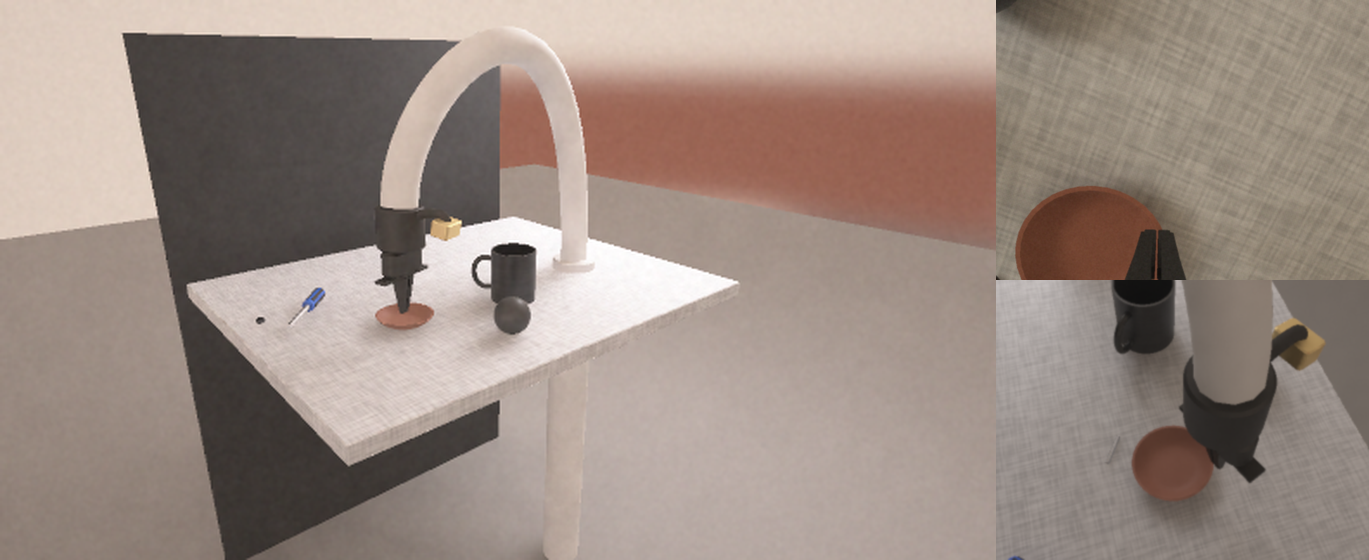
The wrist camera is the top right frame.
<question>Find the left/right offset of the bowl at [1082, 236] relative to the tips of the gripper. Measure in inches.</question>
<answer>2.1 left</answer>
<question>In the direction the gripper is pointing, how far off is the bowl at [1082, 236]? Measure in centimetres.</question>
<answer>3.7</answer>
